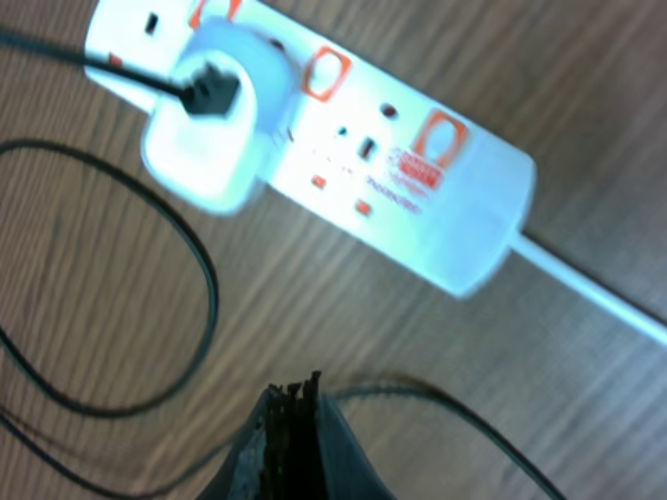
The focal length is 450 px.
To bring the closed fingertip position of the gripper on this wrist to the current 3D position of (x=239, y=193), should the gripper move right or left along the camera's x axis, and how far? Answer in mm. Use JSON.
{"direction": "left", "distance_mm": 31}

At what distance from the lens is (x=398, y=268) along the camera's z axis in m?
0.225

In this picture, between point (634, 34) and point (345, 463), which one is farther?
point (634, 34)

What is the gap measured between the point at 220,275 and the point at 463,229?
5.03 inches

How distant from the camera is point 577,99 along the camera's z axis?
0.194 metres

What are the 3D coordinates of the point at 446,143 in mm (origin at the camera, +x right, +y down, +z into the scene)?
(45, -43, 184)

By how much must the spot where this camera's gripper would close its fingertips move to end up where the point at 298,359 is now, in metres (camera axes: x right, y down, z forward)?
(-0.014, 0.026, 0.154)

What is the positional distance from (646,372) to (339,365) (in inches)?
5.79

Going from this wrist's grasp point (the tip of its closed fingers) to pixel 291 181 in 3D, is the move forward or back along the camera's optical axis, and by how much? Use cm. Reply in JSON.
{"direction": "forward", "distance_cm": 10.1}

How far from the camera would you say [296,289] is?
0.237 metres

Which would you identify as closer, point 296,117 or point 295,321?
point 296,117

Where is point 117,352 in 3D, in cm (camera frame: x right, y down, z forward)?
(-13.2, 6.2, 26.7)

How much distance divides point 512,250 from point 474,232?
34mm

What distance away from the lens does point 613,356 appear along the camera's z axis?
8.69 inches

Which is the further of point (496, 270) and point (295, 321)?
point (295, 321)

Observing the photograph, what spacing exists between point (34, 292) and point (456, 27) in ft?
0.902

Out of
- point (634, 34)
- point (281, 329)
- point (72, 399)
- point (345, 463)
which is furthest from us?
point (72, 399)

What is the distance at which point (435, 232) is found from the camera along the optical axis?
0.195 meters

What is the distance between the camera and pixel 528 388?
232mm

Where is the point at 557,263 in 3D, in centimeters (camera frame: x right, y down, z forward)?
(10.1, 0.6, 20.8)

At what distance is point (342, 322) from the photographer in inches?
9.39

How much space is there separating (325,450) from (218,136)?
0.418ft

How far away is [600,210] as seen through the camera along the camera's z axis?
20.4cm

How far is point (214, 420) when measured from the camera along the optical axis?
26.9 centimetres

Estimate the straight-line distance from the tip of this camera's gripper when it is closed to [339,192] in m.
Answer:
0.117

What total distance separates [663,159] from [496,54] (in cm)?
8.2

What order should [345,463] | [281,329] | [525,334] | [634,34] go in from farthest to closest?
1. [281,329]
2. [525,334]
3. [634,34]
4. [345,463]
